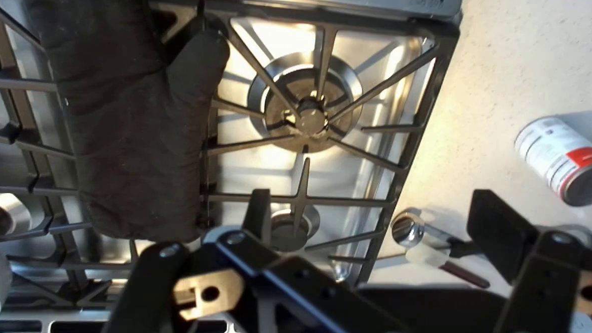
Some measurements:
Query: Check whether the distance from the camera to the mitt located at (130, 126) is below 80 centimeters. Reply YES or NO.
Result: YES.
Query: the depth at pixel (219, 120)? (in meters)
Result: 0.50
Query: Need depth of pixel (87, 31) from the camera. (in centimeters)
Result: 33
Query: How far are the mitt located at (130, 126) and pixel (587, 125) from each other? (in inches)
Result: 24
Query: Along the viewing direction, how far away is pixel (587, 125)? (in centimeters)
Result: 53
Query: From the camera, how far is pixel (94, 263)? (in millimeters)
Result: 581
